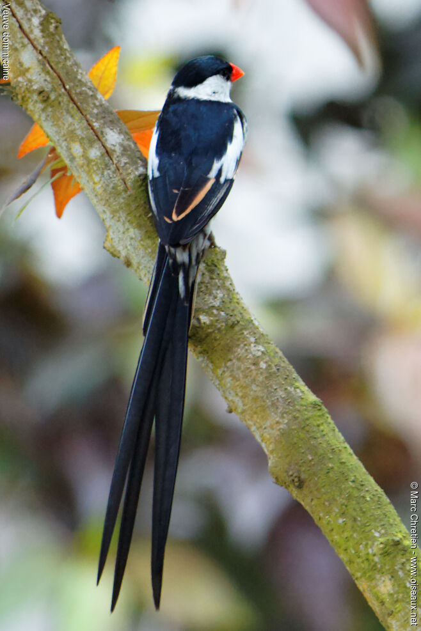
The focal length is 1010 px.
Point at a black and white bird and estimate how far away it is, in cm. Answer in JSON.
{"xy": [167, 316], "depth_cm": 44.1}
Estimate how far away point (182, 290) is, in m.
0.44
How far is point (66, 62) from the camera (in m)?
0.45
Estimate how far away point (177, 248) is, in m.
0.44
